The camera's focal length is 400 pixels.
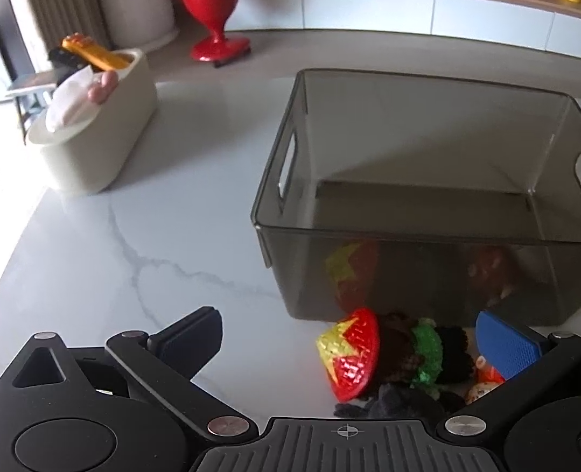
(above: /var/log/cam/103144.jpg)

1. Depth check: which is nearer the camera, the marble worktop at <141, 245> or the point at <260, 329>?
point at <260, 329>
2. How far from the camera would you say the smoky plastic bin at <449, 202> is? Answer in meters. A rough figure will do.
0.52
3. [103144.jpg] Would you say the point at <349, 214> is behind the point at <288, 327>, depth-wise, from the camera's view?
yes
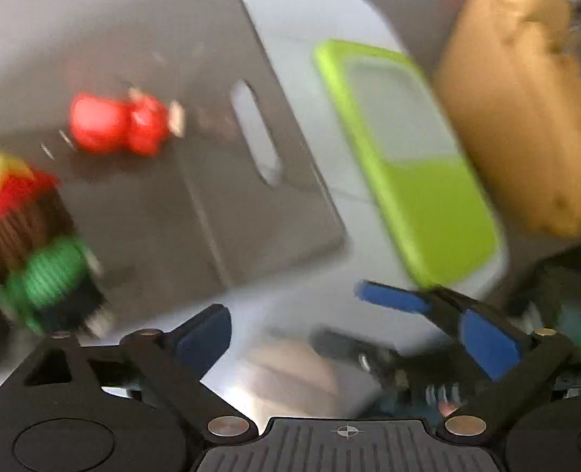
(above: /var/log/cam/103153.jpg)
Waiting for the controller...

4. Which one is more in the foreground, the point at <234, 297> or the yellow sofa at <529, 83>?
point at <234, 297>
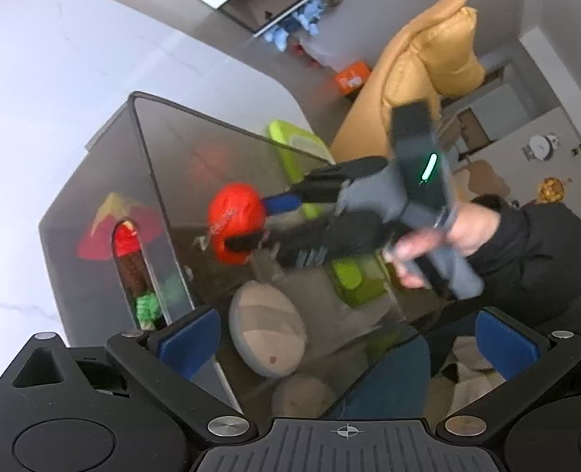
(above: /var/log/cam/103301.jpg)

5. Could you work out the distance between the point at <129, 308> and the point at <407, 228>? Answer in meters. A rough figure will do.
0.24
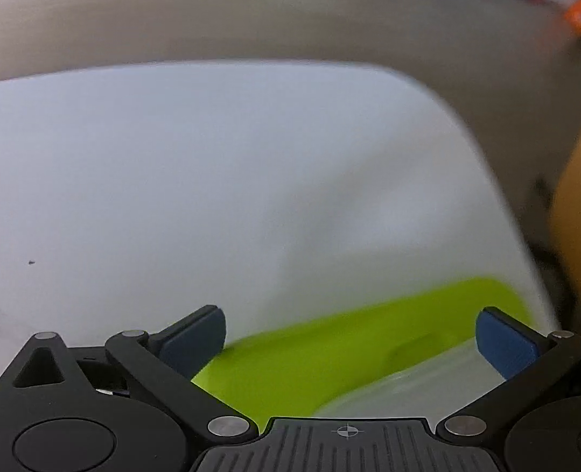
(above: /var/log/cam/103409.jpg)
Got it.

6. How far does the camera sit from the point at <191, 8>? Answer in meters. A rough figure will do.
1.00
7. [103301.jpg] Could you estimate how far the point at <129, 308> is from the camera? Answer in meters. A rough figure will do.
0.22
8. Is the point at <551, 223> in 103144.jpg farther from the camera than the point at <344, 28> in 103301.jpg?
no
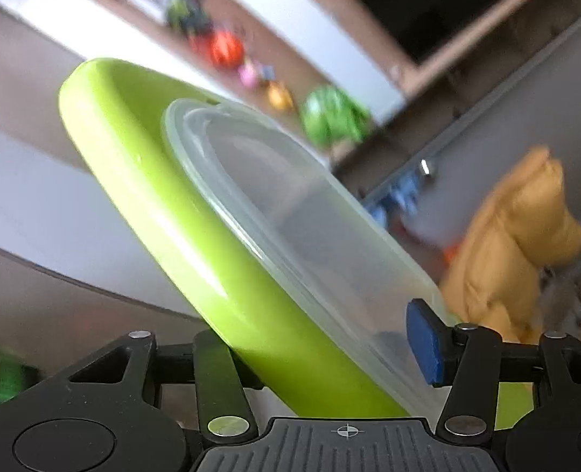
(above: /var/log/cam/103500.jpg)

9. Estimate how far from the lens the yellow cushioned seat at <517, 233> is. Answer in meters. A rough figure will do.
1.20
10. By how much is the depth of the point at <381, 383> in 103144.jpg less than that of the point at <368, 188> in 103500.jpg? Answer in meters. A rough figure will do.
2.40
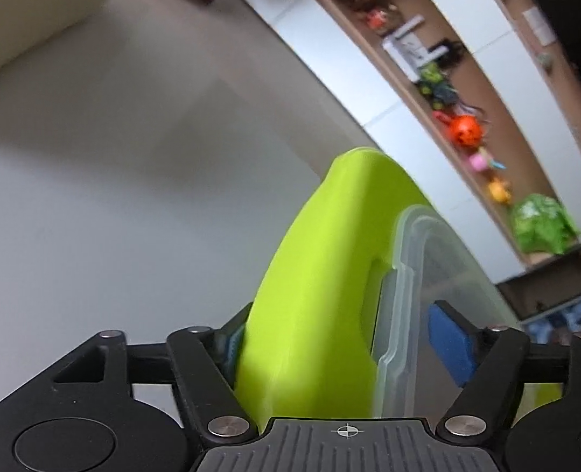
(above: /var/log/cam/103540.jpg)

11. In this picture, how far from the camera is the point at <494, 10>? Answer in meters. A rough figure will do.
1.30
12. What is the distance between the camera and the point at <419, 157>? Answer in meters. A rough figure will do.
1.92
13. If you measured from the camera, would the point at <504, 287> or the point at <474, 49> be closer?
point at <474, 49>
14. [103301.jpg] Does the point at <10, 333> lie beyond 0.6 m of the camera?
no
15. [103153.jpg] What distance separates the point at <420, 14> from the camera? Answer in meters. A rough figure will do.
2.13
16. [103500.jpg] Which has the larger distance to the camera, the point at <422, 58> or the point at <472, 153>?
point at <472, 153>
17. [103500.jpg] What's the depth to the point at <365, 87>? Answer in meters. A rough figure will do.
2.15
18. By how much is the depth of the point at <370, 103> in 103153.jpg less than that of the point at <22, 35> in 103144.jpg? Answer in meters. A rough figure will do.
0.60
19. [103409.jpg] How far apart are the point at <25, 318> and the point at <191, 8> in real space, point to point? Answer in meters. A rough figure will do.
1.04
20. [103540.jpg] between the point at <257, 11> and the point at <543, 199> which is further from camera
point at <543, 199>
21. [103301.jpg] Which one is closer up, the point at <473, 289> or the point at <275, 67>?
point at <473, 289>
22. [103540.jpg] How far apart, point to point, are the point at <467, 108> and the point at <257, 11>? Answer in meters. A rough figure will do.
1.18
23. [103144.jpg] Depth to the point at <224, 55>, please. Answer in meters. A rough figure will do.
1.68
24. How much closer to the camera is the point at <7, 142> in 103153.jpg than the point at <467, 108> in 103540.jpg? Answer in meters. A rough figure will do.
1.58
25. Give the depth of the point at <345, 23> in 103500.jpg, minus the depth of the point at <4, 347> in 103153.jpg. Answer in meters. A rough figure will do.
1.63
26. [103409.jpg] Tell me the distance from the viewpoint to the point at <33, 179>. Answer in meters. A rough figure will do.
0.27
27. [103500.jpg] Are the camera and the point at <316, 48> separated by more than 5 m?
no
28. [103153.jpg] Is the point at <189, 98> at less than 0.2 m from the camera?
no
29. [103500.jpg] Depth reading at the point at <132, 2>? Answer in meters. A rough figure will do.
1.59
